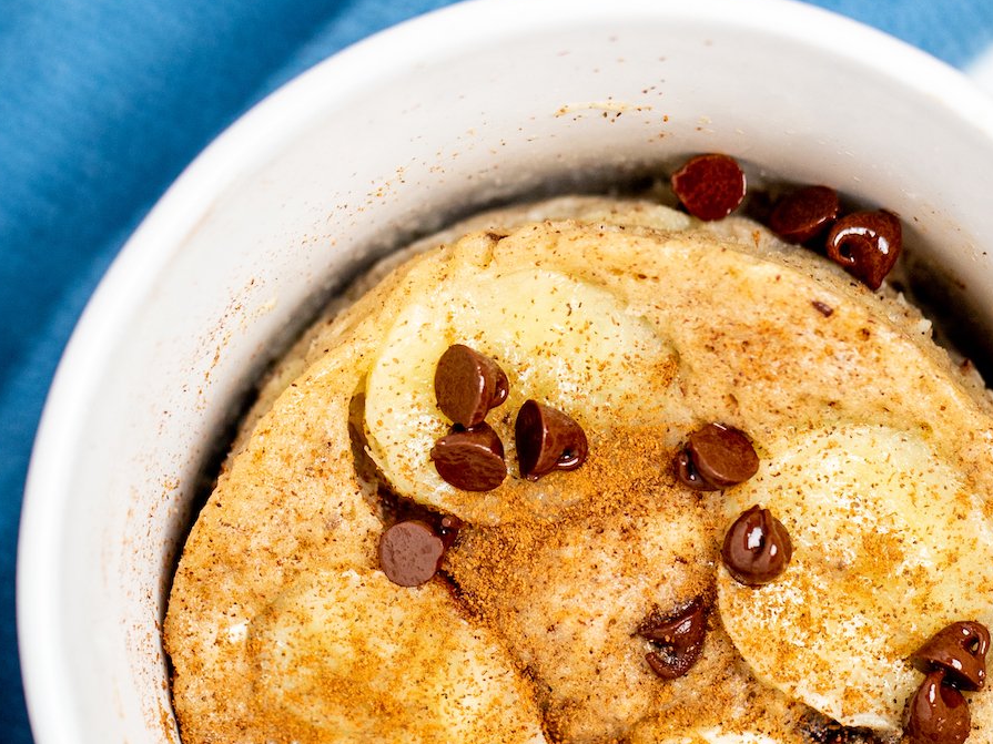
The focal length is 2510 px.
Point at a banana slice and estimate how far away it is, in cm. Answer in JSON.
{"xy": [528, 348], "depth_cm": 20.4}
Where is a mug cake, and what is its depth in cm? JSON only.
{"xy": [636, 633], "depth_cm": 20.9}
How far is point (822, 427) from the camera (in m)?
0.205
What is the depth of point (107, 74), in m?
0.263
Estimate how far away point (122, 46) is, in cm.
26.3
